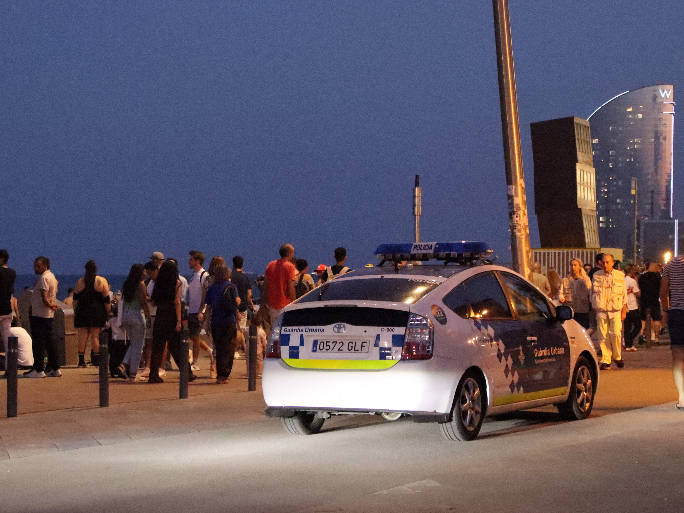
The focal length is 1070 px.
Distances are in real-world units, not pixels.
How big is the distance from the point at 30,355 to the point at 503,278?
9049 millimetres

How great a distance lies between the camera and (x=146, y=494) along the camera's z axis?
7355 millimetres

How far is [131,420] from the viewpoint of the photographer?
36.8 feet

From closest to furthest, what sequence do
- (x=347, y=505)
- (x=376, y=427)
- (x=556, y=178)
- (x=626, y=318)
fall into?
(x=347, y=505) < (x=376, y=427) < (x=626, y=318) < (x=556, y=178)

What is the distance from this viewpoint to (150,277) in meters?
16.8

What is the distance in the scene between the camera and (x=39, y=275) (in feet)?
53.8

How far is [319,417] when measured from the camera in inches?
409

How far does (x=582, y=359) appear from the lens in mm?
11507

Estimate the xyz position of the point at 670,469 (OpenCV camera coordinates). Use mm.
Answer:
(2483, 1612, 8175)

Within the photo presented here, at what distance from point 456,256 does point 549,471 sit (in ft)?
10.8

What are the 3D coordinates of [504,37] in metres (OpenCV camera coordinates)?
(2.43, -3.27, 16.08)

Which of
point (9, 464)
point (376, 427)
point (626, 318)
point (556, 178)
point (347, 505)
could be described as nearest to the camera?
point (347, 505)

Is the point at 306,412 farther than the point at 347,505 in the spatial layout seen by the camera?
Yes

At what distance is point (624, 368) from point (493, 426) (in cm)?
749

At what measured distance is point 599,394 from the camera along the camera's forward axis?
44.9 ft

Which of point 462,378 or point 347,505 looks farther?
point 462,378

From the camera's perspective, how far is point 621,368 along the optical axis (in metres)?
17.5

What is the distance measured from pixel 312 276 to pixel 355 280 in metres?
13.1

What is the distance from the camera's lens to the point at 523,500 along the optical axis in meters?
7.03

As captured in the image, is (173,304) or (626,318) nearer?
(173,304)

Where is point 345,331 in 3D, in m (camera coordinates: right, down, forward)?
(0.03, 0.65, 9.28)

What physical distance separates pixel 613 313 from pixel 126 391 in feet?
26.1

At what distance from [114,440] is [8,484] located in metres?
2.14
